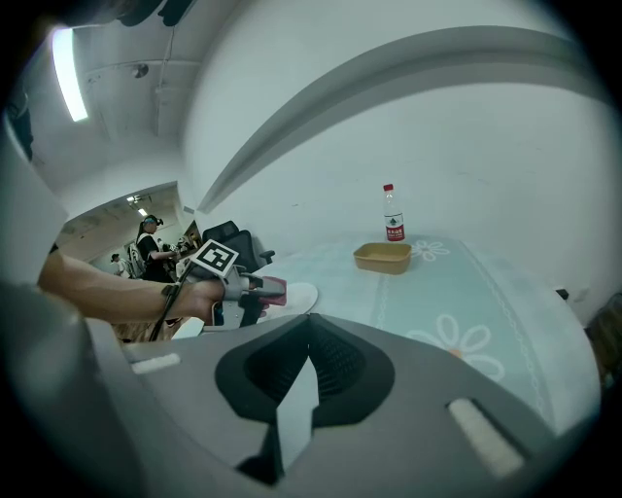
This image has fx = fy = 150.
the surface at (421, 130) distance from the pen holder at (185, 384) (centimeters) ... Not in frame.
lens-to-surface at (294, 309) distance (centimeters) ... 34
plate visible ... YES.
